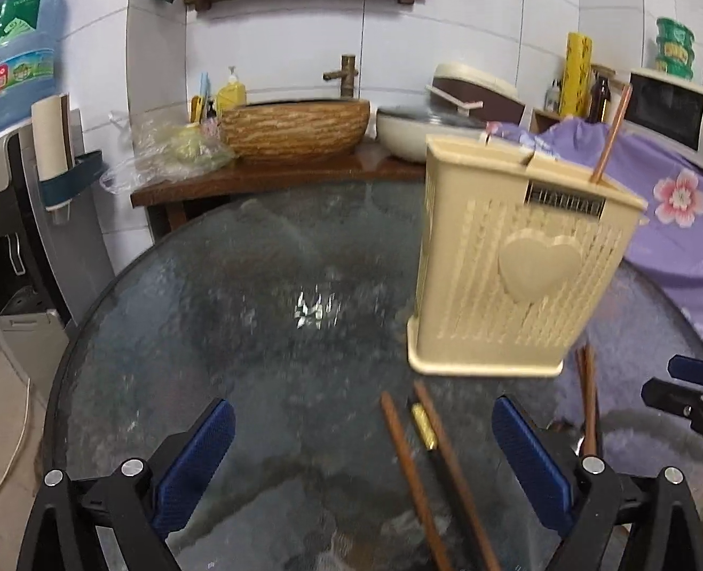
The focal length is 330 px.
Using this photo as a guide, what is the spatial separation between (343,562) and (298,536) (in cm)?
2.9

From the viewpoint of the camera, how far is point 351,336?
0.885 feet

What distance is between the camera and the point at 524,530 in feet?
0.424

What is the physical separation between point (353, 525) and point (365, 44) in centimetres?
119.2

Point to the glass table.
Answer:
(259, 277)

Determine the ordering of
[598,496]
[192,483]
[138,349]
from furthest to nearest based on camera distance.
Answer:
[138,349] > [192,483] > [598,496]

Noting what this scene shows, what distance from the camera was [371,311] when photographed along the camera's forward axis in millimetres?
297

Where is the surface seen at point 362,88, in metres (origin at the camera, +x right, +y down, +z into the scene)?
(0.030, -0.672, 0.969)

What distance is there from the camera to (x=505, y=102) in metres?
0.804

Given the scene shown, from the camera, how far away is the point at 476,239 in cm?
17.0

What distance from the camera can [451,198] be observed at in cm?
15.7

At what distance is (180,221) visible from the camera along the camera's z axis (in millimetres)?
708

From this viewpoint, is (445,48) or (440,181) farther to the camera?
(445,48)

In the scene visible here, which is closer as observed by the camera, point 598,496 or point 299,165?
point 598,496

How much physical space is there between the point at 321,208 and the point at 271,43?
0.787 m

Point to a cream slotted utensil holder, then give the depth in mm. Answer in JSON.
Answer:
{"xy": [520, 267], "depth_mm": 174}

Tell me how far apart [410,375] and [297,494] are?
12.0 centimetres

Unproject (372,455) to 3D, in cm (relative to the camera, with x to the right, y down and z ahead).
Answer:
(1.2, 10.4, 18.1)

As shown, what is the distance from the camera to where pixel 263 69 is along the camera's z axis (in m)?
0.888
